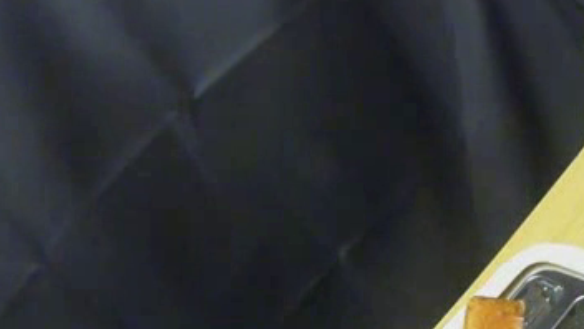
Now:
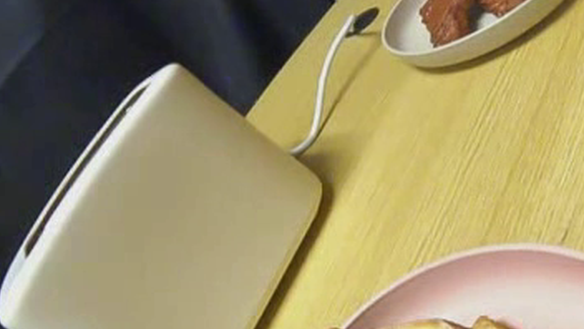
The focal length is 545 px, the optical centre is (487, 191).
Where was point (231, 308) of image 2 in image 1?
out of view
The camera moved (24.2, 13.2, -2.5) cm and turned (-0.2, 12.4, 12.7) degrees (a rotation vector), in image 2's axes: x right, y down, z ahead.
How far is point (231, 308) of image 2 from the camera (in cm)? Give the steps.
Same point in image 1: out of view, so can't triangulate
Depth ≈ 32.1 cm
